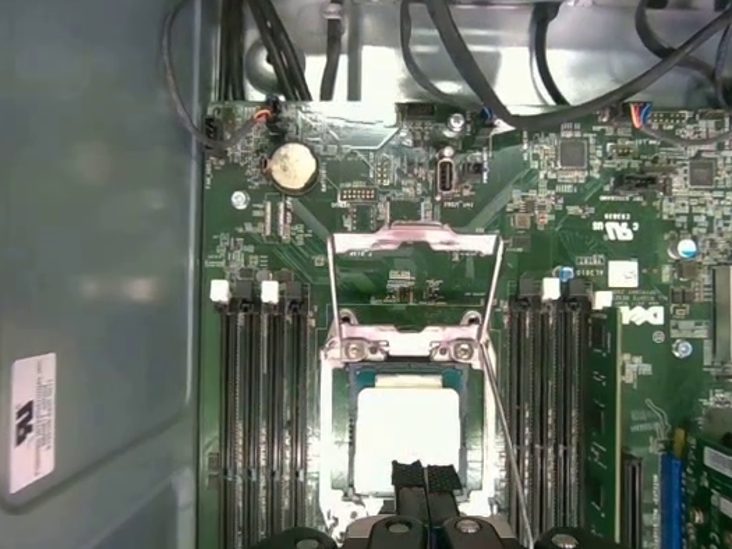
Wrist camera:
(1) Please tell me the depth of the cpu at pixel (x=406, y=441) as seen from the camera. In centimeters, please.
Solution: 23.3 cm
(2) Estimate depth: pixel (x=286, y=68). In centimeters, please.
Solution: 25.9 cm
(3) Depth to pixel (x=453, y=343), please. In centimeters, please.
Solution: 23.5 cm
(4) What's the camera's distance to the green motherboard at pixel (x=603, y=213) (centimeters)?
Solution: 24.1 cm
